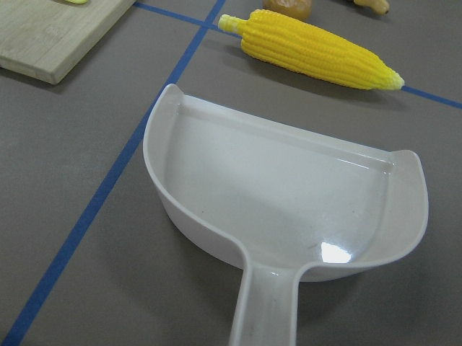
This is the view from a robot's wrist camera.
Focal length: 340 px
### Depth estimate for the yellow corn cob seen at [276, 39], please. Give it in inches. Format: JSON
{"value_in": 13.8}

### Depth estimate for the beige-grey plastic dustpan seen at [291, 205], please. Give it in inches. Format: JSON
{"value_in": 11.2}

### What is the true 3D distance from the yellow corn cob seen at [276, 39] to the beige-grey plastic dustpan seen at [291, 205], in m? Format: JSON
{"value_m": 0.180}

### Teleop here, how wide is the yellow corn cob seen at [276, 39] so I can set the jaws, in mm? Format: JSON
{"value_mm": 48}

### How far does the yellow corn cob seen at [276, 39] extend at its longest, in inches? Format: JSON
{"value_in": 8.3}

